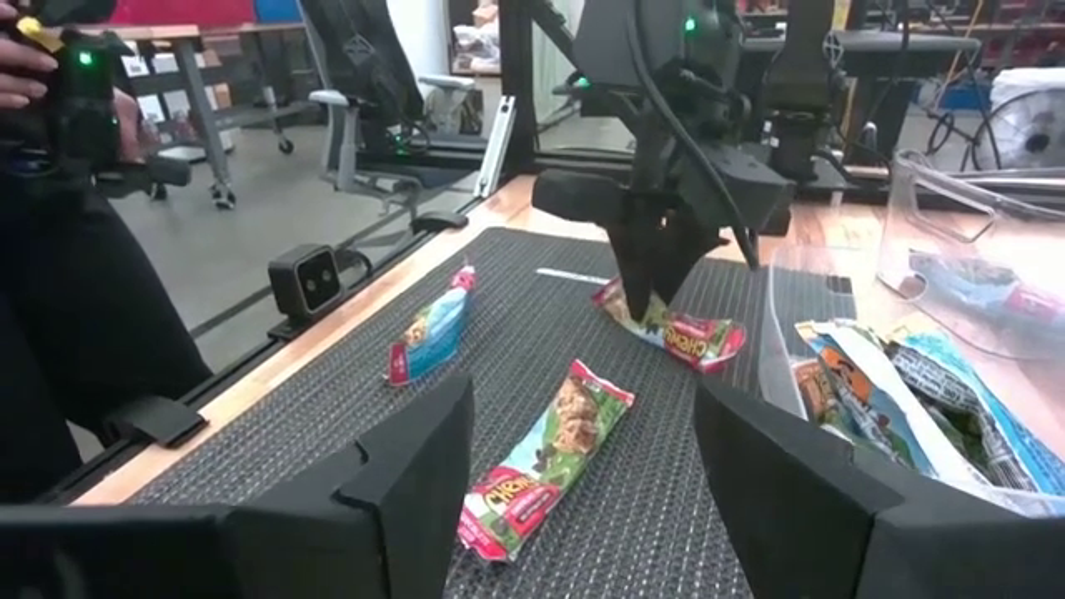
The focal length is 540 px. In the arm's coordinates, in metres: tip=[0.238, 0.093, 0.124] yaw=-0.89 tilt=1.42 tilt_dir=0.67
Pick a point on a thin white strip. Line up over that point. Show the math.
Thin white strip: pixel (541, 272)
Spot straight below the gripper: below the image
Error right in the image ≈ -0.002 m
Error up in the image ≈ 0.367 m
Image right, in the arm's axes = (cos(yaw), sin(yaw)) = (cos(-0.89), sin(-0.89)) = (0.629, -0.777)
Image up, in the arm's axes = (-sin(yaw), cos(yaw)) = (0.777, 0.629)
Move = error right * image right + error up * image up = -0.002 * (0.629, -0.777) + 0.367 * (0.777, 0.629) = (0.284, 0.232) m
Target = tip + move = (0.238, 0.093) + (0.284, 0.232) = (0.522, 0.325) m
Length of the move = sqrt(0.284^2 + 0.232^2) = 0.367 m
Already lined up (within 0.02 m)? 0.367 >= 0.02, so no
